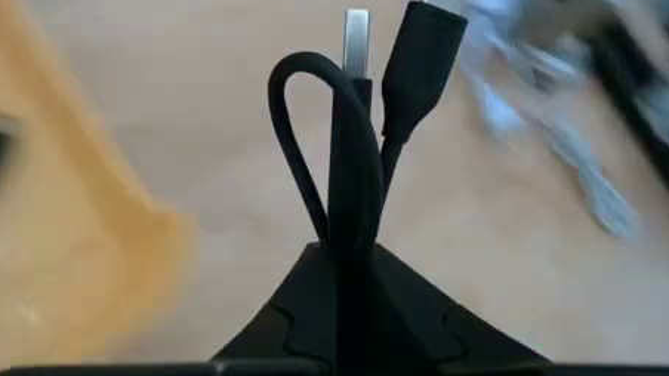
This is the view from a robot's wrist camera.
**Question:** Is the gap between the camera and the surface at (421,304) smaller than 3.9 in? Return a boolean.
**Answer:** true

**Question:** In this picture, how far from the camera is the surface at (74,308)? (in inches)
**Answer:** 8.6

**Question:** How far is the surface at (394,30) from me, looking through this camera? (in inches)
**Answer:** 15.0

**Question:** Camera distance of the surface at (620,311)? (in inches)
**Answer:** 16.0

**Question:** Compute the depth of the surface at (169,77) in camera coordinates. (in inches)
**Answer:** 11.0

**Question:** Depth to the surface at (225,237), please. (in inches)
**Answer:** 10.5

**Question:** Camera-to-surface at (653,110) range? (in inches)
**Answer:** 19.4

